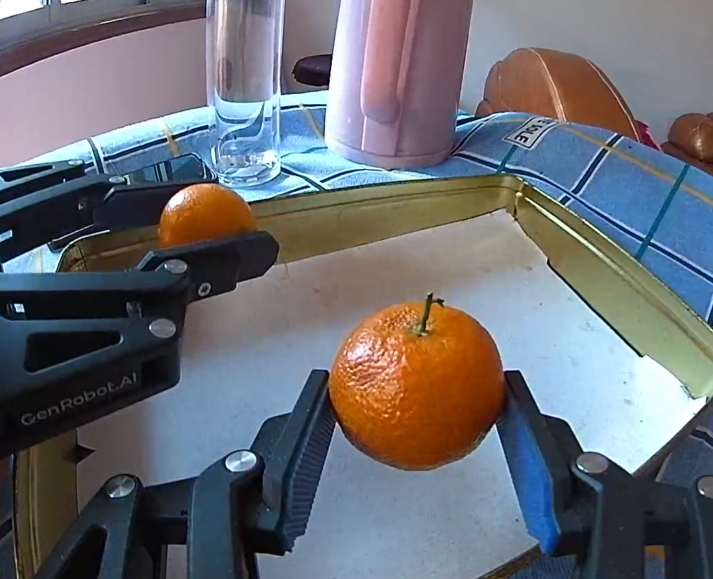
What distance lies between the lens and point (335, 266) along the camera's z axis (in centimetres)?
24.5

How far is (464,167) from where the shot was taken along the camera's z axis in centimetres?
38.3

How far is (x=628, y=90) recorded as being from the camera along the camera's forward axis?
1.878m

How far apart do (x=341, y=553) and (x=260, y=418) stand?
0.065 metres

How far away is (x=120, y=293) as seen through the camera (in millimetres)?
103

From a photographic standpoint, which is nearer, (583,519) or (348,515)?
(583,519)

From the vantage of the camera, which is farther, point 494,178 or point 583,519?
point 494,178

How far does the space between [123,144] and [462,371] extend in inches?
15.75

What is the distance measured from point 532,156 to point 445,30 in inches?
5.65

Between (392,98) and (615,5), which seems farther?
(615,5)

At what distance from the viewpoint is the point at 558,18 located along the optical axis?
69.34 inches

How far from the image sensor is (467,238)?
266 mm

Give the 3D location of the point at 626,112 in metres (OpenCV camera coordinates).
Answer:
(0.802, -0.538, 0.994)

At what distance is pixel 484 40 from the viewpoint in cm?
196.8

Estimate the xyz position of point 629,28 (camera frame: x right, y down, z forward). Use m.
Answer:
(1.491, -1.484, 1.655)

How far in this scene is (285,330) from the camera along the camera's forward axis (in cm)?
20.7

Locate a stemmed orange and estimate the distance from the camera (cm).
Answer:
[418, 385], 9.2 cm

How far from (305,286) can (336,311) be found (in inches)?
1.03
